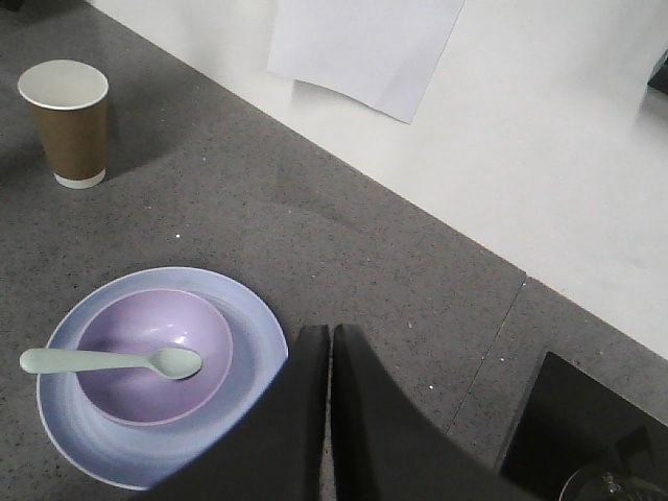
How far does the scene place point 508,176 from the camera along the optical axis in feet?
2.068

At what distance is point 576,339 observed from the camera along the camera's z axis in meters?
0.639

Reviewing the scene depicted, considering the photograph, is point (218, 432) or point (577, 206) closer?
point (218, 432)

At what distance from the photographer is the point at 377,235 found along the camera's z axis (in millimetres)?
679

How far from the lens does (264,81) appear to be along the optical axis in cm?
76.6

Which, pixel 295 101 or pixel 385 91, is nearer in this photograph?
pixel 385 91

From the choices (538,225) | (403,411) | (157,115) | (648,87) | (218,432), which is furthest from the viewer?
(157,115)

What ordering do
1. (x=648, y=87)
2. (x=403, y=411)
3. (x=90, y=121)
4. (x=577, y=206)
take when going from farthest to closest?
(x=577, y=206), (x=90, y=121), (x=648, y=87), (x=403, y=411)

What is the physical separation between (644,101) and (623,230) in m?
0.152

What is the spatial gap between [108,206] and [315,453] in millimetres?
606

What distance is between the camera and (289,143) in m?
0.765

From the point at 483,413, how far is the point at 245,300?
0.276 meters

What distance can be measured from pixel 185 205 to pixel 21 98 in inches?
11.44

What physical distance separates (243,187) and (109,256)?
193 mm

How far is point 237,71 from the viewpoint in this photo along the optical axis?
785mm

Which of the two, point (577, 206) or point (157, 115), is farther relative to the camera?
point (157, 115)

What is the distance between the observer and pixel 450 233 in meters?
0.715

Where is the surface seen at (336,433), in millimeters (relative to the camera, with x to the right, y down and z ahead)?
(0, 39, 104)

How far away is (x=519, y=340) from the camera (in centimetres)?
61.7

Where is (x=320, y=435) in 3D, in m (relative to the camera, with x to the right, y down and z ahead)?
(-0.002, 0.028, 0.073)

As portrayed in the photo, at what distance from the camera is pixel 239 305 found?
1.770 ft

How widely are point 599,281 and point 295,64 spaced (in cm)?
46.9

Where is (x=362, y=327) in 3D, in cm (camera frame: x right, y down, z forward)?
(2.8, 9.6, 57.8)
